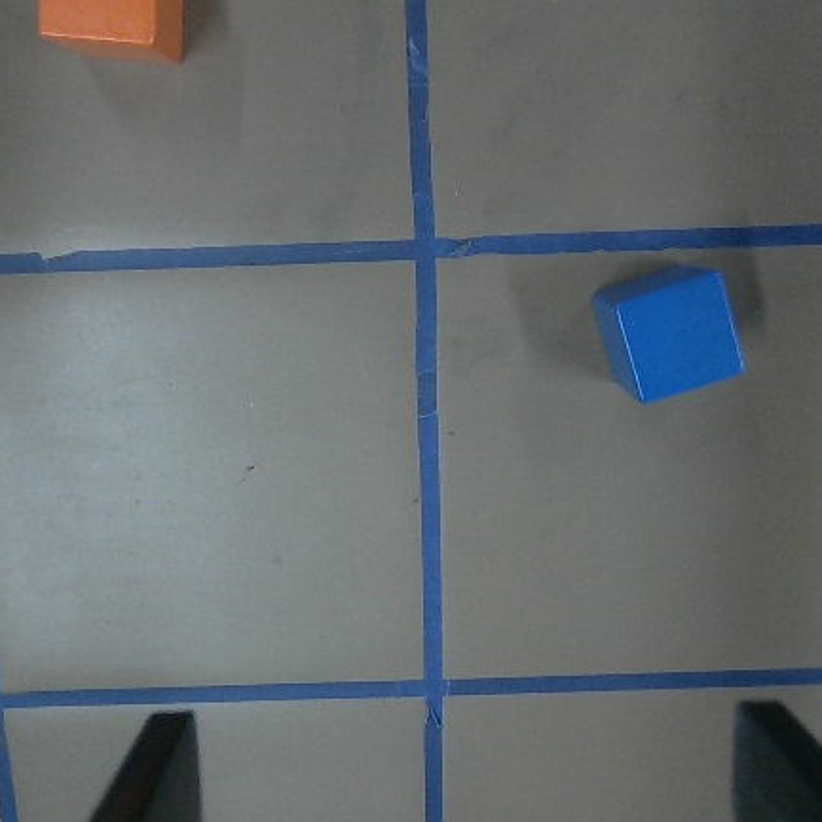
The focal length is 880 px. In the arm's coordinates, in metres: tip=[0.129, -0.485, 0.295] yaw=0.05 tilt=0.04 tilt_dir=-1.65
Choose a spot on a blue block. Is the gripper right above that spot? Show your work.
Blue block: at (667, 327)
Going straight down, the gripper lands at: (422, 434)
Offset right in the image ≈ 0.110 m
Offset up in the image ≈ 0.056 m
Image right, in the arm's axes = (cos(yaw), sin(yaw)) = (cos(0.05), sin(0.05)) = (0.999, 0.050)
Image up, in the arm's axes = (-sin(yaw), cos(yaw)) = (-0.050, 0.999)
Move = offset right × image right + offset up × image up = 0.110 × (0.999, 0.050) + 0.056 × (-0.050, 0.999) = (0.107, 0.061) m
Goal = tip + move = (0.129, -0.485) + (0.107, 0.061) = (0.236, -0.424) m
Distance to move = √(0.107² + 0.061²) = 0.123 m
Lined up (within 0.02 m)? 0.123 ≥ 0.02, so no
